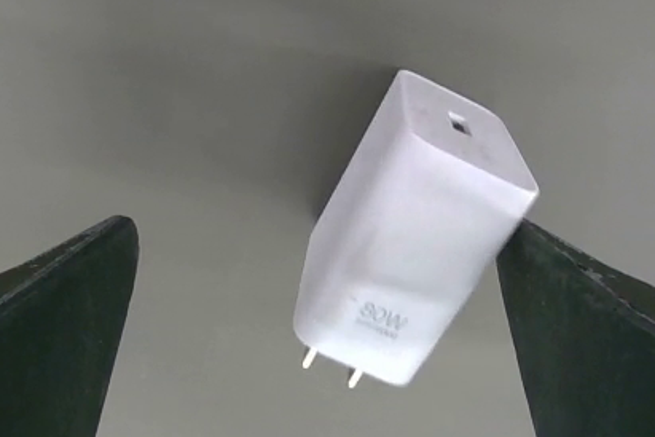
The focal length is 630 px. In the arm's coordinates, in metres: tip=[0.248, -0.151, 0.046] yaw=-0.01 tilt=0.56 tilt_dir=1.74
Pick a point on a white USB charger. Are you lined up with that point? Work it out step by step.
White USB charger: pixel (435, 187)
Spot straight below the gripper: (315, 228)
Error right in the image ≈ 0.027 m
Error up in the image ≈ 0.020 m
Image right, in the arm's axes = (cos(yaw), sin(yaw)) = (cos(-0.01), sin(-0.01)) = (1.000, -0.010)
Image up, in the arm's axes = (-sin(yaw), cos(yaw)) = (0.010, 1.000)
Move = error right * image right + error up * image up = 0.027 * (1.000, -0.010) + 0.020 * (0.010, 1.000) = (0.027, 0.020) m
Goal = tip + move = (0.248, -0.151) + (0.027, 0.020) = (0.275, -0.131) m
Distance to move = sqrt(0.027^2 + 0.020^2) = 0.034 m
Lined up (within 0.02 m)? 0.034 >= 0.02, so no
